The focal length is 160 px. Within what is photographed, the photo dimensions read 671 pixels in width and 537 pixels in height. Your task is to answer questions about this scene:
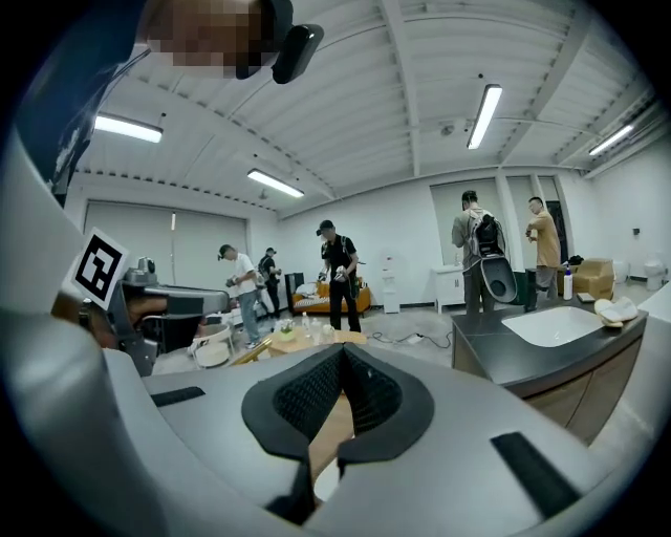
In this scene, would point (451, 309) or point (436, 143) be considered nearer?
point (436, 143)

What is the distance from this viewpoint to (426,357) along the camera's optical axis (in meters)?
1.402

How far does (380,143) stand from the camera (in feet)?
6.700

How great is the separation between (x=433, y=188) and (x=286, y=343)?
3.645 m

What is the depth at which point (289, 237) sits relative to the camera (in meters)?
4.211

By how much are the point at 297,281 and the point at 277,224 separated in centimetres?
178.3

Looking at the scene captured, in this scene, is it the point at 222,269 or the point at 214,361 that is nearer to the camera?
the point at 214,361

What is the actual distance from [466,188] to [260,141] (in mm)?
3729

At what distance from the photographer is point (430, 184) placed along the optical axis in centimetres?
280.4

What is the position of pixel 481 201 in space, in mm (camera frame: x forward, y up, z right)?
(2481, 1327, 2787)

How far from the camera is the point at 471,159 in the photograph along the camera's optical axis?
7.396 feet

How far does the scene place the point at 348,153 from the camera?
226.1cm

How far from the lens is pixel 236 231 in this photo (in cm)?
332.2

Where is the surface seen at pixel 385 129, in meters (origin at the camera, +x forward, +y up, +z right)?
(1.749, 1.906, 0.565)

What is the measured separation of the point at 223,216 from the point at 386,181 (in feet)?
12.036

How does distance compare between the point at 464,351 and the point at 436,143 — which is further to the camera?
the point at 436,143

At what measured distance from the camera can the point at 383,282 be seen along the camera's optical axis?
9.960ft
